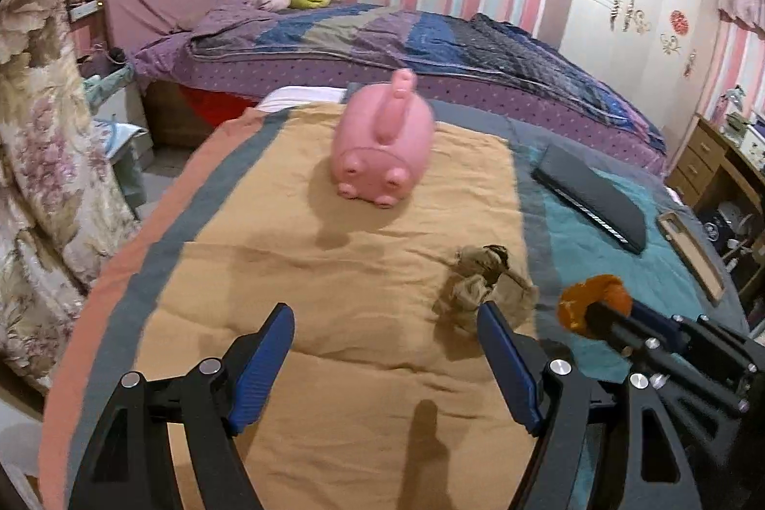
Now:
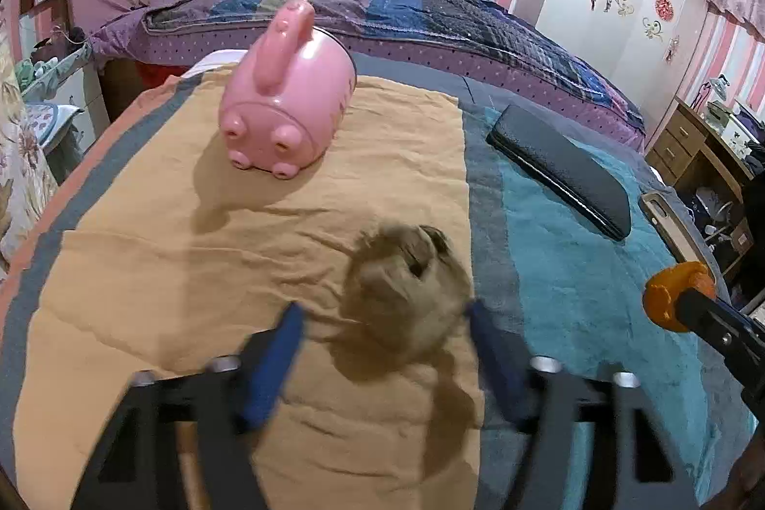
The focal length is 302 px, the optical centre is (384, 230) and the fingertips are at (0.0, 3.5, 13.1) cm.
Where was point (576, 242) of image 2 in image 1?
[603, 256]
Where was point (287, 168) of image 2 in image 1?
[390, 200]
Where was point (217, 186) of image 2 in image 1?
[332, 211]
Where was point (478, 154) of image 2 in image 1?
[527, 188]
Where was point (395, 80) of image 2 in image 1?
[455, 123]
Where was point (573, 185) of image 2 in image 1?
[600, 211]
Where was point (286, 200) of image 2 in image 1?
[393, 224]
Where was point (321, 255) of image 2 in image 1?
[427, 265]
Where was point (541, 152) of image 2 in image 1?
[574, 184]
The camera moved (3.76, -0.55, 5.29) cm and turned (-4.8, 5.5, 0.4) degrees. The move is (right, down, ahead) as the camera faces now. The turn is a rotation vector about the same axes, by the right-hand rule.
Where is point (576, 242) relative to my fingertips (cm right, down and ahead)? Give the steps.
In image 1: (603, 256)
Lens distortion: too large to triangulate
Estimated depth: about 18.4 cm
Right of the camera: about 13.8 cm
Down from the camera: about 0.8 cm
Offset = (right, down, depth) - fingertips = (13.8, 0.8, 18.4) - (0.0, 3.5, 13.1) = (13.8, -2.7, 5.3) cm
Would the fingertips close on that exact spot? no
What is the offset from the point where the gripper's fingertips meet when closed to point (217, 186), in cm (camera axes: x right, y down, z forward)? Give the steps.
In image 1: (332, 211)
Lens distortion: too large to triangulate
Estimated depth: about 14.9 cm
Right of the camera: about -9.3 cm
Down from the camera: about -2.5 cm
Offset = (right, down, depth) - fingertips = (-9.3, -2.5, 14.9) - (0.0, 3.5, 13.1) = (-9.3, -6.0, 1.8) cm
Would the fingertips close on that exact spot? no
